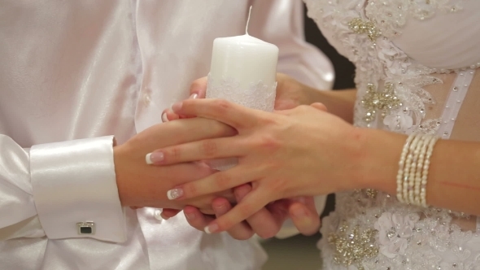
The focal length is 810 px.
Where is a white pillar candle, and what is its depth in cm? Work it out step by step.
Position in the image: (242, 76)
Endpoints: (229, 167), (250, 7)
Apparent size = √((250 - 229)² + (167 - 7)²) = 161 px
Physical size ≈ 13.8 cm
Distance from the camera = focal length × physical size / apparent size = 810 × 13.8 / 161 = 69.4 cm
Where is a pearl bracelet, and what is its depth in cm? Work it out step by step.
Position in the image: (414, 169)
Endpoints: (408, 202), (421, 135)
Apparent size = √((421 - 408)² + (202 - 135)²) = 68 px
Physical size ≈ 5.9 cm
Distance from the camera = focal length × physical size / apparent size = 810 × 5.9 / 68 = 70.3 cm
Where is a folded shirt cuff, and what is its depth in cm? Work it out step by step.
Position in the image: (77, 189)
Endpoints: (55, 142), (102, 240)
Apparent size = √((102 - 55)² + (240 - 142)²) = 109 px
Physical size ≈ 9.7 cm
Distance from the camera = focal length × physical size / apparent size = 810 × 9.7 / 109 = 72.1 cm
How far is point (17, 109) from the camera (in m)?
0.758
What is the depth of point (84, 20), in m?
0.768
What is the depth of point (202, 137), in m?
0.710
